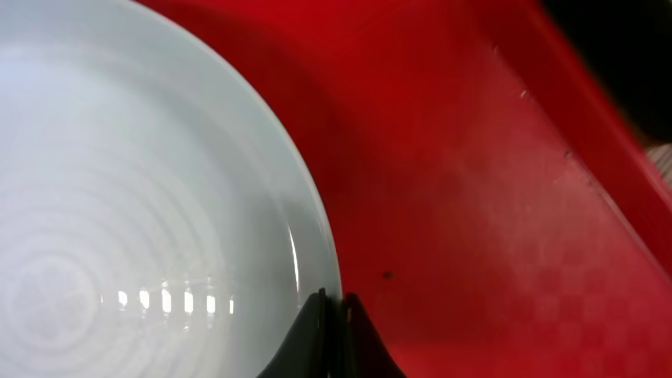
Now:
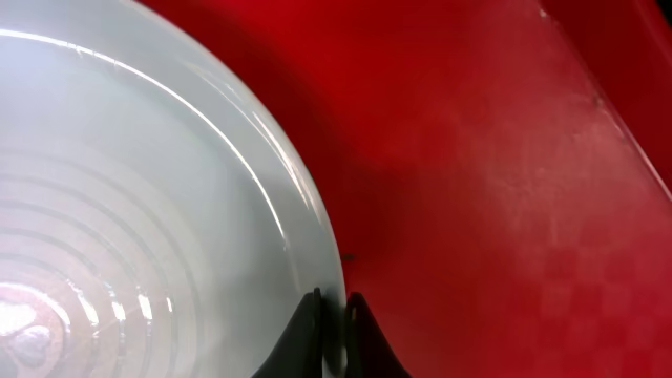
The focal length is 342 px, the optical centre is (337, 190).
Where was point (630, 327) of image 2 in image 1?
[607, 331]
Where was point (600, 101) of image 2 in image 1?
[569, 154]
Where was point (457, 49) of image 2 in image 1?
[462, 121]
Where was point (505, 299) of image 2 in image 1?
[506, 308]
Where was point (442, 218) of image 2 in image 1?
[456, 245]
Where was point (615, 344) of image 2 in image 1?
[596, 345]
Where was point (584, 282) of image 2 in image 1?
[567, 295]
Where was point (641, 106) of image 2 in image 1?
[599, 160]
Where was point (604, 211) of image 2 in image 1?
[579, 238]
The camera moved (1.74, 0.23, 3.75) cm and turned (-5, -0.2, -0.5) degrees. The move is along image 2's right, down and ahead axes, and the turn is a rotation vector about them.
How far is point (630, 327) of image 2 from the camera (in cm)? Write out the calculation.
Match in image 1: (607, 331)
Lens distortion: small
Without the rotation = (607, 331) rotated by (5, 0.2, 0.5) degrees = (599, 300)
Parallax in x = 599 - 630 = -31 px
Pixels from centre = 599 - 337 = 262 px
Depth = (focal length * move right - pixels from centre * move ahead) / parallax = (342 * 1.74 - 262 * 3.75) / (-31) = (595.08 - 982.5) / (-31) = -387.42 / (-31) = 12.5 cm
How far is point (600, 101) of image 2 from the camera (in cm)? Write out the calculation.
Match in image 1: (569, 154)
Lens distortion: small
Without the rotation = (569, 154) rotated by (5, 0.2, 0.5) degrees = (574, 125)
Parallax in x = 574 - 600 = -26 px
Pixels from centre = 574 - 337 = 237 px
Depth = (focal length * move right - pixels from centre * move ahead) / parallax = (342 * 1.74 - 237 * 3.75) / (-26) = (595.08 - 888.75) / (-26) = -293.67 / (-26) = 11.3 cm
